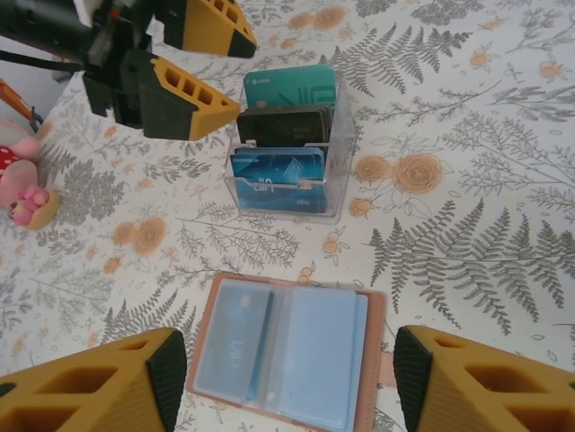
[request] Quick one: depth of the point at (330, 264) in cm? Reply in plain English.
[reply] In this image, the depth of the point at (330, 264) is roughly 30.4 cm.
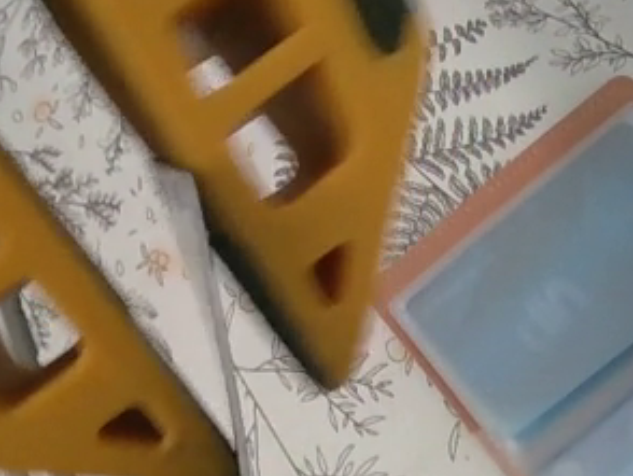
[request] Quick one: depth of the point at (547, 74) in cm? Reply in plain English.
[reply] In this image, the depth of the point at (547, 74) is roughly 28.3 cm.
